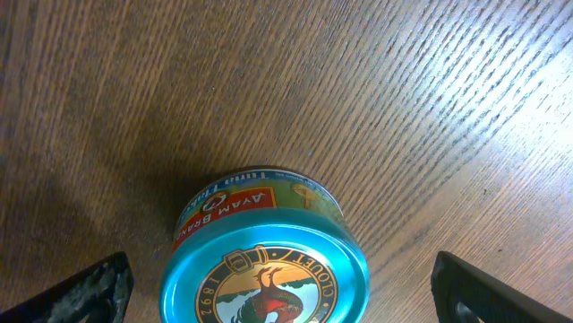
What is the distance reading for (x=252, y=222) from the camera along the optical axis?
8.6 centimetres

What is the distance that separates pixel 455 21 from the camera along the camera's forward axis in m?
0.10

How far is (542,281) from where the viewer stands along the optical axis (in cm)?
16.7

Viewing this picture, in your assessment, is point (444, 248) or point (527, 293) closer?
point (444, 248)

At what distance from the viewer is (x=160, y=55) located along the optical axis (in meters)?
0.10

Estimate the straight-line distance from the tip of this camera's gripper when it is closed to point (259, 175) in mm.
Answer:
34

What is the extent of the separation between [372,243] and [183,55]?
0.11 m

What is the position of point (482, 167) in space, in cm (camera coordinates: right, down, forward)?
(8.9, 0.3, 13.0)

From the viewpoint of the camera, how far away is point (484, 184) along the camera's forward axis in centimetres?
13.4

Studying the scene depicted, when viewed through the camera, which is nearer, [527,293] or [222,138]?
[222,138]

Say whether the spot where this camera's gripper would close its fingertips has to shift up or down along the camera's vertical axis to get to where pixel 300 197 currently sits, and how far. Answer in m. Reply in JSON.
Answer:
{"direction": "up", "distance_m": 0.022}

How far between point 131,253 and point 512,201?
0.18 m

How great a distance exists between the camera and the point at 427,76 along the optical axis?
0.359 ft

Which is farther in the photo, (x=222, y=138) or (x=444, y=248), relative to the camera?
(x=444, y=248)

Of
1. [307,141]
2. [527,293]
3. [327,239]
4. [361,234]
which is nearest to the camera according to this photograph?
[327,239]

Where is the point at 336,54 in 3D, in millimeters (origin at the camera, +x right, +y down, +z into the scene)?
(18, -37, 102)

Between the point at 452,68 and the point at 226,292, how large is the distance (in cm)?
11.5

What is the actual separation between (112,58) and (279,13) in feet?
0.18

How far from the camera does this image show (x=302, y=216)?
89 mm

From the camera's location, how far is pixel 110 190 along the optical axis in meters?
0.11

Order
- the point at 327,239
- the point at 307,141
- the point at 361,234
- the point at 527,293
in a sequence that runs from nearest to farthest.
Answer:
the point at 327,239, the point at 307,141, the point at 361,234, the point at 527,293

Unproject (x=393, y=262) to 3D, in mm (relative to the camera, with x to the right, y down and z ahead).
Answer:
(55, 51, 145)

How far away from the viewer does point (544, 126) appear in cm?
12.6

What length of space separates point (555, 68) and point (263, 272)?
0.14 metres

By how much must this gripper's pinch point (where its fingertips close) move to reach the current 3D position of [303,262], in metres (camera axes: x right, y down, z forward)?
(0.007, -0.002, 0.000)

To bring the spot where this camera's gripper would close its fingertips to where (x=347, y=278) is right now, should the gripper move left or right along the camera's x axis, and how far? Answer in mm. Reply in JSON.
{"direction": "right", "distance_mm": 22}
